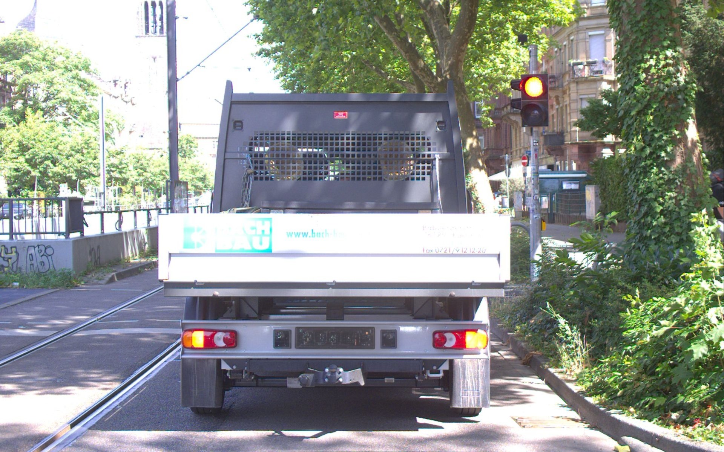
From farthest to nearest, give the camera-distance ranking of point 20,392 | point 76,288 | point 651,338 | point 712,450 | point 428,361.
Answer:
point 76,288 → point 20,392 → point 651,338 → point 428,361 → point 712,450

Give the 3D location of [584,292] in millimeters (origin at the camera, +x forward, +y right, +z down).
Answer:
(12060, 2100, 663)

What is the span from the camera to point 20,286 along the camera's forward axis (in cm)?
2113

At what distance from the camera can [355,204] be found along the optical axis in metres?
10.0

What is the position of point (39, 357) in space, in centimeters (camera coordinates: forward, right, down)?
(1233, -306, 129)

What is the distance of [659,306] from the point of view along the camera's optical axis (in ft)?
33.0

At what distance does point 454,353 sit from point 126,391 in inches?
129

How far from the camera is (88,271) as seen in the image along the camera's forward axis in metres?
22.3

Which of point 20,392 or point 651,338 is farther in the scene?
point 20,392

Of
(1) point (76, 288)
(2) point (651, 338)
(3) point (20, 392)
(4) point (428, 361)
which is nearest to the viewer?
(4) point (428, 361)

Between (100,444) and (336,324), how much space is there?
1.81 metres

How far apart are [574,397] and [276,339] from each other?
2.67m

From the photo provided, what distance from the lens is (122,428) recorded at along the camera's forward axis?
838cm

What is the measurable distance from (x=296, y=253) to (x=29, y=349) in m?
6.10

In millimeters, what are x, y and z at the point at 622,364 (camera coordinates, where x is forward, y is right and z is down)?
(8820, 1798, 973)

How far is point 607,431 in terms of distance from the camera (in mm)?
8419

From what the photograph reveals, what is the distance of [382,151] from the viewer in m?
10.0

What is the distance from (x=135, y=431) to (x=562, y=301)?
17.9 feet

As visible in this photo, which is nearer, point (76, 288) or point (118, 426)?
point (118, 426)

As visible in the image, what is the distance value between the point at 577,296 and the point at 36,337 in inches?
231

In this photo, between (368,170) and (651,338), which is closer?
(651,338)

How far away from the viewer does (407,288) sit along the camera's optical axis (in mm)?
7605

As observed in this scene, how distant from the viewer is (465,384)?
323 inches
